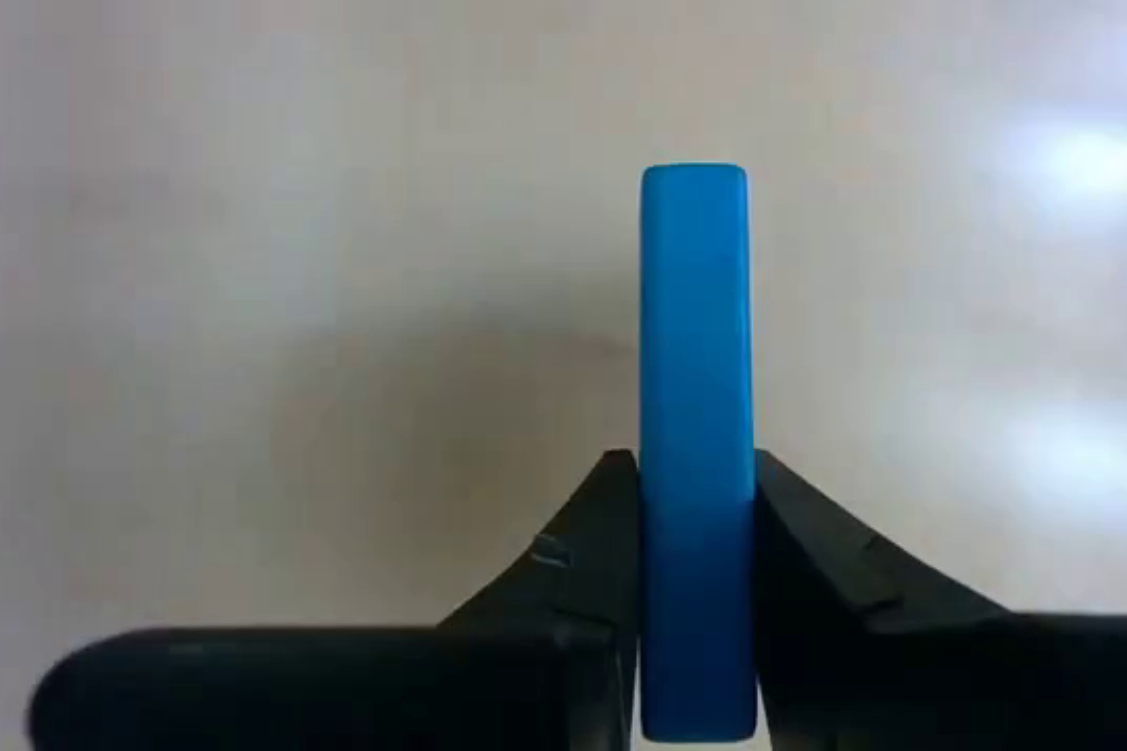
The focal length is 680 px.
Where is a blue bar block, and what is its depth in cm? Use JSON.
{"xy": [700, 478], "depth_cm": 8.3}
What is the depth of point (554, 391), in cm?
12.6
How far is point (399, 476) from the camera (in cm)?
11.8
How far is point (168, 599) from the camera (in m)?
0.11
